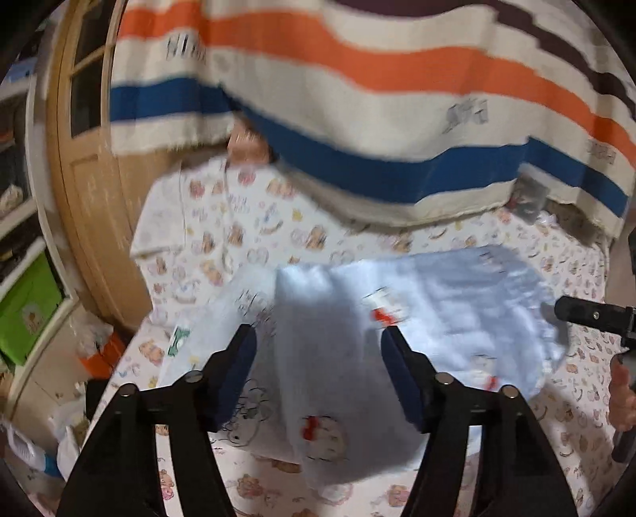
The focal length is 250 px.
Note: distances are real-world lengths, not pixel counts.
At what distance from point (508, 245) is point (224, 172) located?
0.515 m

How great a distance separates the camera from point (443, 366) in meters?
0.121

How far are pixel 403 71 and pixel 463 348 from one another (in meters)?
0.262

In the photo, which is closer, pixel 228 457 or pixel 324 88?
pixel 228 457

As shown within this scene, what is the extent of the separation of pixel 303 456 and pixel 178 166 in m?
0.436

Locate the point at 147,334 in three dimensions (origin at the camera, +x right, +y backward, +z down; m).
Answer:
(-0.230, -0.264, 0.092)

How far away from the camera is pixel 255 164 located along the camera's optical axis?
35.5 cm

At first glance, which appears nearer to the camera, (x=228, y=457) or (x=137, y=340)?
(x=228, y=457)

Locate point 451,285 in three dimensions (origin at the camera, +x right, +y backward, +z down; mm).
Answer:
(96, -156, 14)

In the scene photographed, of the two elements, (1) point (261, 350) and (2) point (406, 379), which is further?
(1) point (261, 350)

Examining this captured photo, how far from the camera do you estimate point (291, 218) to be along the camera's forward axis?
1.182ft

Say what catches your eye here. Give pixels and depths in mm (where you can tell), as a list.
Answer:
- light blue pants (417, 317): 144 mm
- striped blanket (357, 111): 207 mm
- wooden door (91, 191)
- green box (27, 306)
- bear-print sheet (246, 235): 368 mm

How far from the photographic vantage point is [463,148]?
0.252 meters

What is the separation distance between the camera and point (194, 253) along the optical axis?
405 mm

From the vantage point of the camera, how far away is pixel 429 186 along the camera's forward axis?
10.93 inches

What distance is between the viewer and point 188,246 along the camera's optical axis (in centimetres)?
40.7

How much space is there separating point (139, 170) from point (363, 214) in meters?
0.634

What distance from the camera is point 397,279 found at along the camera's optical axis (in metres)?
0.163
